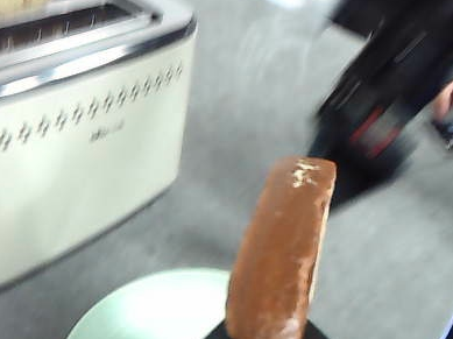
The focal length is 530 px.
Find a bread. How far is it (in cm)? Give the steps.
Location: (278, 274)
Edge pixels: (225, 319), (304, 330)
Apparent size = √((304 − 225)² + (330 − 319)²) = 80 px
Actual size ≈ 1.6 cm
Distance = focal length × actual size / apparent size = 530 × 1.6 / 80 = 10.6 cm
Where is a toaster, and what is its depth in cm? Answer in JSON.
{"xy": [25, 134], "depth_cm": 33.6}
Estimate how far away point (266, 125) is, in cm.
68.5
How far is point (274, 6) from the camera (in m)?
1.00
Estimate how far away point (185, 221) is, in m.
0.52
